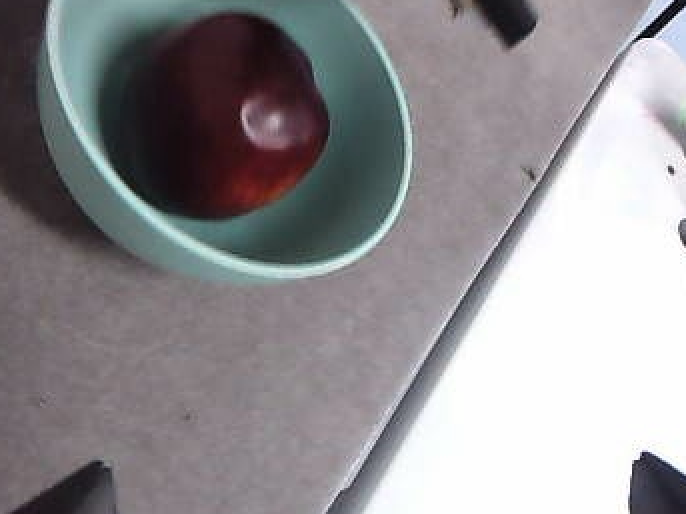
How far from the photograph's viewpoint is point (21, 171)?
0.299 meters

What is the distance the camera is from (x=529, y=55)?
1.482 feet

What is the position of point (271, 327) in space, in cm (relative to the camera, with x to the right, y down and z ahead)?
(-2.6, 2.5, 32.9)

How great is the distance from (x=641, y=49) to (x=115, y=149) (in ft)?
1.054

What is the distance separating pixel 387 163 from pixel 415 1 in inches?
5.69

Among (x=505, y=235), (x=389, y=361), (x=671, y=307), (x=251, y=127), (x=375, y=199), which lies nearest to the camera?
(x=251, y=127)

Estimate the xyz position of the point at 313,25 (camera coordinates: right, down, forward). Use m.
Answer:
(-0.010, -0.081, 0.319)

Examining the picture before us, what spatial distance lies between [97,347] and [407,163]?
4.61 inches

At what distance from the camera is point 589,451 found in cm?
39.2

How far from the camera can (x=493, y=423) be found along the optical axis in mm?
369

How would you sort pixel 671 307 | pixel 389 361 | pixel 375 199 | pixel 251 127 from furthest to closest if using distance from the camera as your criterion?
pixel 671 307
pixel 389 361
pixel 375 199
pixel 251 127

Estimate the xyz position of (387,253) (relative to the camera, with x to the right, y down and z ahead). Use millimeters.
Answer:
(18, -2, 367)

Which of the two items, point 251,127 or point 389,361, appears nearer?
point 251,127

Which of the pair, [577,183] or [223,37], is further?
[577,183]

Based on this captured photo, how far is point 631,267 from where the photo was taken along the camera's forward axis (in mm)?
442

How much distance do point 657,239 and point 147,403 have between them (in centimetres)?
28.2

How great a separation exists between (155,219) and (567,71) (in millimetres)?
281

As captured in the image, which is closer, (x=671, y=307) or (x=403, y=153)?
(x=403, y=153)

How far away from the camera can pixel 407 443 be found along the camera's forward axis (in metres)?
0.344

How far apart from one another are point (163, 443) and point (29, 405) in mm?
43

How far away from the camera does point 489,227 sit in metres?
0.400

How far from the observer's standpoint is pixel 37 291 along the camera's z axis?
0.289m

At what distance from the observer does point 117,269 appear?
30.5 cm
